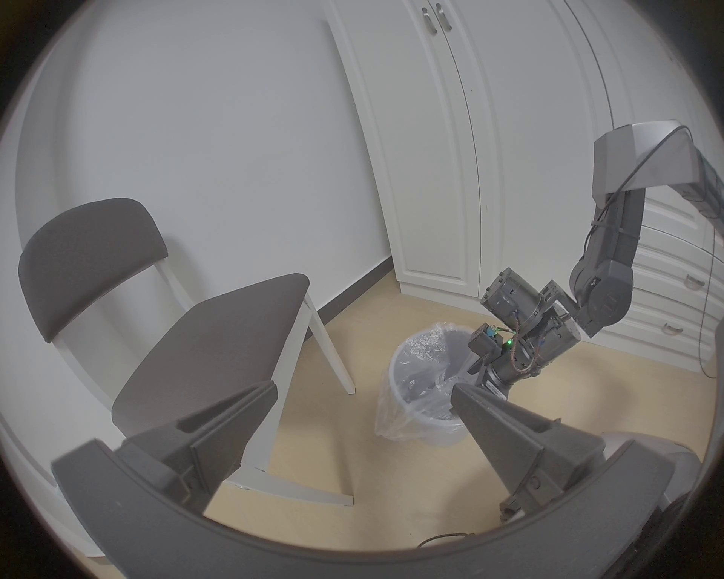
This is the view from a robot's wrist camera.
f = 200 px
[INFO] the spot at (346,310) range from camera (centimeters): 102.7
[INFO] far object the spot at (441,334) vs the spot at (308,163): spot at (308,163)
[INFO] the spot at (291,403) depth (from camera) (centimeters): 61.5
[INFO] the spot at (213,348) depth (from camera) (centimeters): 24.0
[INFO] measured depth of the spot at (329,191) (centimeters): 83.6
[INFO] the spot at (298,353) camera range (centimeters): 31.3
